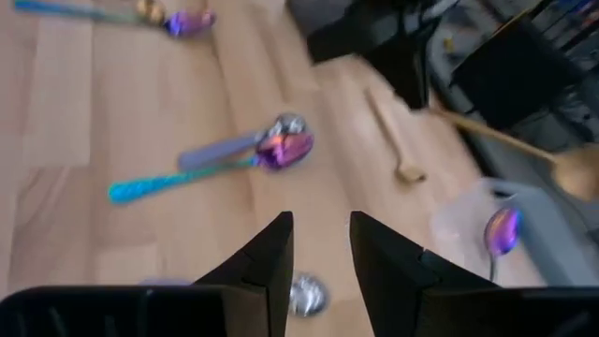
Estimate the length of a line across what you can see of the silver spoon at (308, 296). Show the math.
Actual span ≈ 3.6 cm
Edges: (304, 316), (314, 276)
Span in pixels = sqrt((314 - 304)^2 + (316 - 276)^2) = 41 px
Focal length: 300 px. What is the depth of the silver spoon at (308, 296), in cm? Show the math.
Depth = focal length * actual span / span in pixels = 300 * 3.6 / 41 = 26.3 cm
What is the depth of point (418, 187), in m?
0.411
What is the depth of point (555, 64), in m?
1.861
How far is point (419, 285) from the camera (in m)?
0.062
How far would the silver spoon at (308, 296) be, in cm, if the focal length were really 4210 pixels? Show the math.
Depth = focal length * actual span / span in pixels = 4210 * 3.6 / 41 = 369.7 cm
